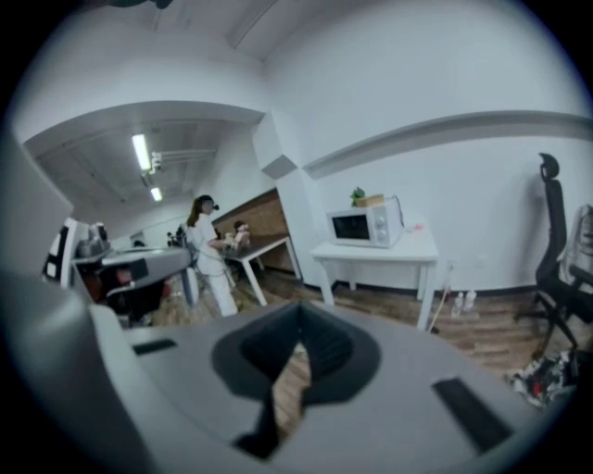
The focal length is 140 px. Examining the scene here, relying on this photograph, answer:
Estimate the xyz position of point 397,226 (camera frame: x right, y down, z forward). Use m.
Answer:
(0.597, -0.041, 0.762)

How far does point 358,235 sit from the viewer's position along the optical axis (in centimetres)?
84.8

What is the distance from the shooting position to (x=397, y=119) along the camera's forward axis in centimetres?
68.5

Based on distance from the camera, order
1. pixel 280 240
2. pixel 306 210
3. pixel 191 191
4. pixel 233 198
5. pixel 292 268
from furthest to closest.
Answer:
pixel 191 191 > pixel 233 198 > pixel 292 268 > pixel 280 240 > pixel 306 210

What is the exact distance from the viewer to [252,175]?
196.0 cm

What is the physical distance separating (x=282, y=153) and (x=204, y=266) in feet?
4.604

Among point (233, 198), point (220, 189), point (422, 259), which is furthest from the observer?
point (220, 189)

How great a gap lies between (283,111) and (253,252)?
65.20 inches

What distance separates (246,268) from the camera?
4.995ft

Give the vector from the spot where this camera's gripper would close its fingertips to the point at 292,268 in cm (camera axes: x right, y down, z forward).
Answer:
(-13.0, 55.4, 218.9)

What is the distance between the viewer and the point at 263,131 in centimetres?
124.5

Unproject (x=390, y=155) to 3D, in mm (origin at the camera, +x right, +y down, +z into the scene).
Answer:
(721, -625, 917)

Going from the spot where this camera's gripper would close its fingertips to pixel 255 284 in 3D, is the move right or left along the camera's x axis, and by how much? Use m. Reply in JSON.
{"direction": "left", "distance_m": 0.539}

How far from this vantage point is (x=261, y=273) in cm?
270.9

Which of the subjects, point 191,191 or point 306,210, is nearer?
point 306,210

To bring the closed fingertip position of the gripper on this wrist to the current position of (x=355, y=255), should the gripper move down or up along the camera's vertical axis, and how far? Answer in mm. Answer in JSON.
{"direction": "down", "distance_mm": 85}

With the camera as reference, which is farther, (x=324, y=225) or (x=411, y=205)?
(x=324, y=225)

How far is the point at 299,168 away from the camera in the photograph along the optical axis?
133.1cm

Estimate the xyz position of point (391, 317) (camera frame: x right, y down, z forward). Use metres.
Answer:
(0.821, 0.762, 1.014)

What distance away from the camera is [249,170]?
6.447ft

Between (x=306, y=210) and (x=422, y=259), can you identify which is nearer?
(x=422, y=259)

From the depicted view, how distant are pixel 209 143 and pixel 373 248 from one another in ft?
12.280

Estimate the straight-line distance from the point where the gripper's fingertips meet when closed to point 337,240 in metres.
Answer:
0.937

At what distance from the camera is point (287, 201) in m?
1.567

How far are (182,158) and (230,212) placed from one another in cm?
159.8

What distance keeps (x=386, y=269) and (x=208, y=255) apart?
73.29 inches

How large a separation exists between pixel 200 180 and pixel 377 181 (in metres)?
4.738
